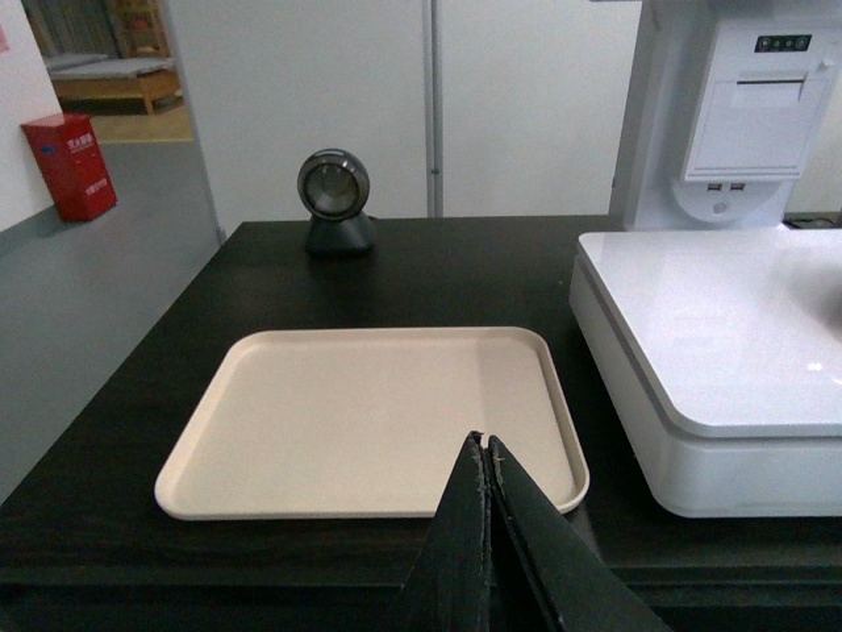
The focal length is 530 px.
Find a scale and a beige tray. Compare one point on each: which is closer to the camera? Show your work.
Scale: at (697, 211), depth: about 58.0 cm
Beige tray: at (337, 421), depth: about 43.4 cm
Comparison: 43.4 < 58.0
Closer to the camera: beige tray
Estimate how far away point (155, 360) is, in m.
0.52
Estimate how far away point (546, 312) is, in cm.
56.6
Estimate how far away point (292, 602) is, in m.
0.33
